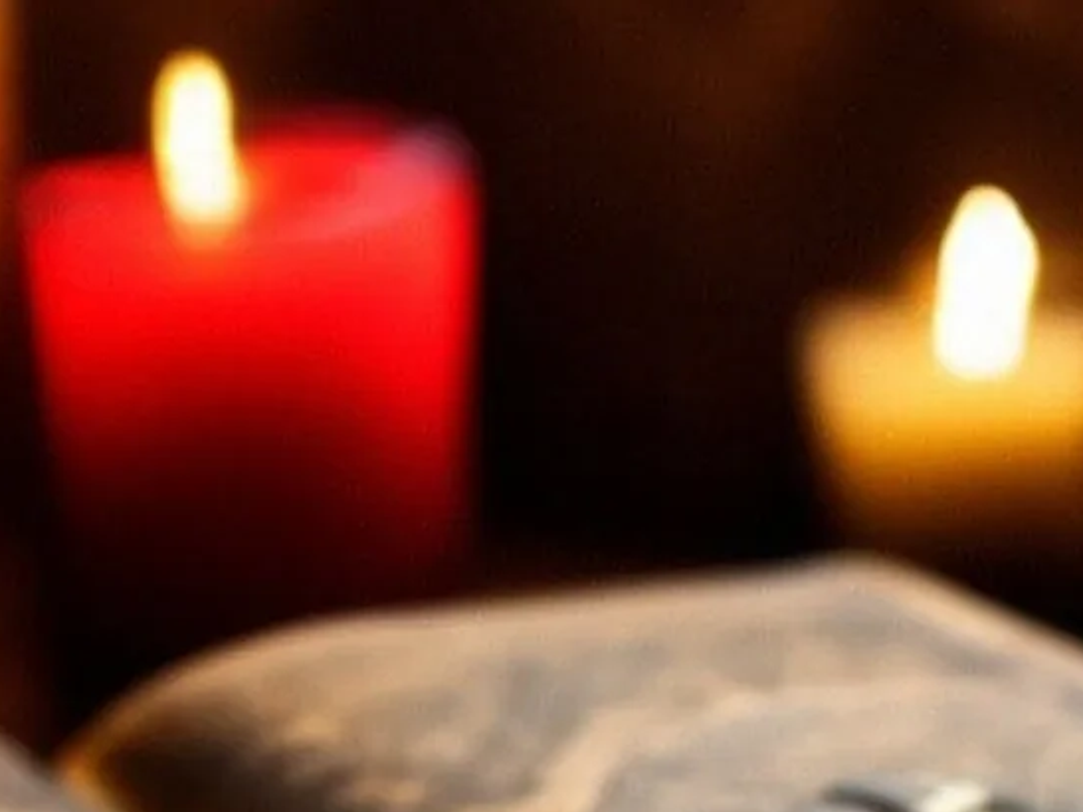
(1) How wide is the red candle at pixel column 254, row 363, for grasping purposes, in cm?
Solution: 7.4 cm.
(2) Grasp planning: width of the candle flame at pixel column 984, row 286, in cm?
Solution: 1.7 cm.
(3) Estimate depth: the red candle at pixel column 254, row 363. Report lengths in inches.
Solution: 37.2 in.
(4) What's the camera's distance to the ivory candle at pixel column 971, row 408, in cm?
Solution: 97.5 cm.
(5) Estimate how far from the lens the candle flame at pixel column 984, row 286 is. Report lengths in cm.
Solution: 97.3 cm.
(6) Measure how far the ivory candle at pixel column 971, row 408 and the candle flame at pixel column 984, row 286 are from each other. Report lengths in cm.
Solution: 2.1 cm.
